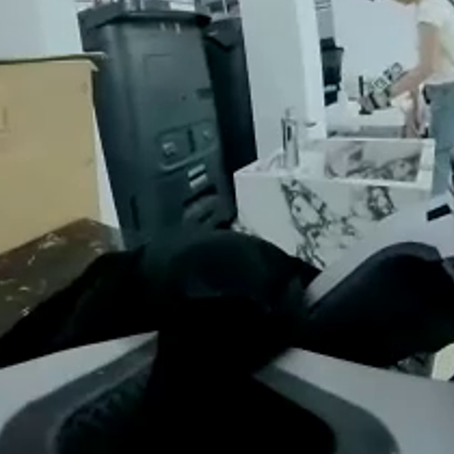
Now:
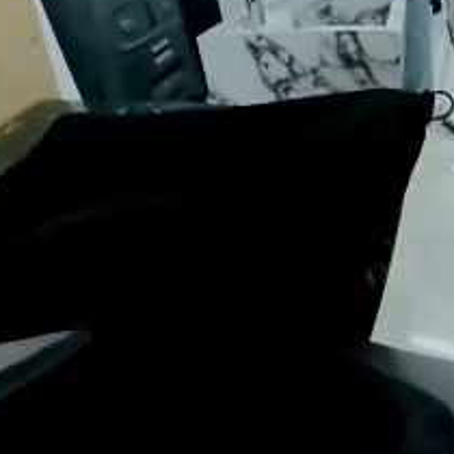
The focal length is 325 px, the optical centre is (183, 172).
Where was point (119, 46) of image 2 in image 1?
[159, 167]
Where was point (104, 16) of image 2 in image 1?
[150, 137]
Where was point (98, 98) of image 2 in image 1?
[132, 216]
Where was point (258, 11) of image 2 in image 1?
[293, 151]
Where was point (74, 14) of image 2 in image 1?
[122, 131]
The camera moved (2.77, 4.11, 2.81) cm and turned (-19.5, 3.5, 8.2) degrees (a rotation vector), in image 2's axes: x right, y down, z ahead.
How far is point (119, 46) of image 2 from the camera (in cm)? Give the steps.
Match in image 1: (159, 167)
Lens distortion: too large to triangulate
Depth by eye ≈ 98.6 cm
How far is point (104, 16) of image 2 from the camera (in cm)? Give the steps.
Match in image 1: (150, 137)
Lens distortion: too large to triangulate
Depth by eye ≈ 92.2 cm
